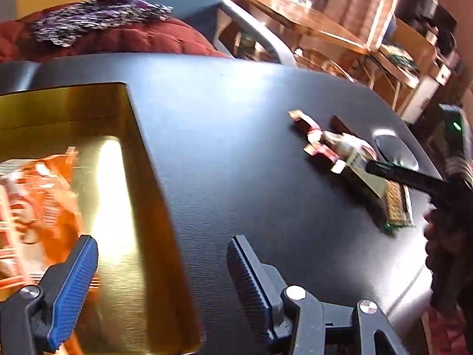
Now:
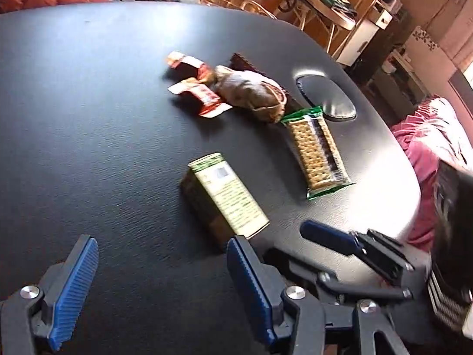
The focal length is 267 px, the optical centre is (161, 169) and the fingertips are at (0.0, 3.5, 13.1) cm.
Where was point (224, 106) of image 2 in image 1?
[342, 163]
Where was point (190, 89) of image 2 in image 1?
[319, 150]
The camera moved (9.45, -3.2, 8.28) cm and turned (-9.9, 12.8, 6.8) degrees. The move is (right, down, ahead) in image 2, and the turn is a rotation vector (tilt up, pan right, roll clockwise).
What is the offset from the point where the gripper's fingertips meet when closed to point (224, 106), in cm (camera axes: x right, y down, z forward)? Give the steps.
Match in image 1: (342, 163)
Lens distortion: too large to triangulate
Estimated depth ~ 27.6 cm
Right of the camera ~ 6.8 cm
Down from the camera ~ -6.7 cm
Offset = (right, down, depth) - fingertips = (6.8, -6.7, 27.6) - (0.0, 3.5, 13.1) = (6.8, -10.2, 14.5) cm
Between the fingers? no
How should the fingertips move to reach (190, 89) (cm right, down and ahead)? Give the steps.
Match in image 1: (319, 150)
Lens distortion: too large to triangulate
Estimated depth ~ 27.4 cm
Right of the camera ~ 3.0 cm
Down from the camera ~ -8.4 cm
Offset = (right, down, depth) - fingertips = (3.0, -8.4, 27.4) - (0.0, 3.5, 13.1) = (3.0, -11.9, 14.3) cm
Between the fingers? no
